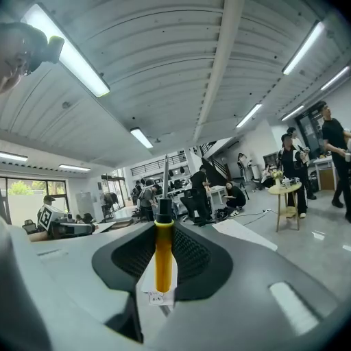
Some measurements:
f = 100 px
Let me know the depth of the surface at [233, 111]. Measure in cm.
272.3 cm.
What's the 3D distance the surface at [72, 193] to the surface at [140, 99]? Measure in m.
4.651 m.
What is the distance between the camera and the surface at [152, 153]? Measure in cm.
434.0 cm.
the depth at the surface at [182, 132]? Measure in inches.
132.5 in.
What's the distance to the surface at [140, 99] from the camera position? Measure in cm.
152.9 cm.
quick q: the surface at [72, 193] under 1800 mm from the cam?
No.
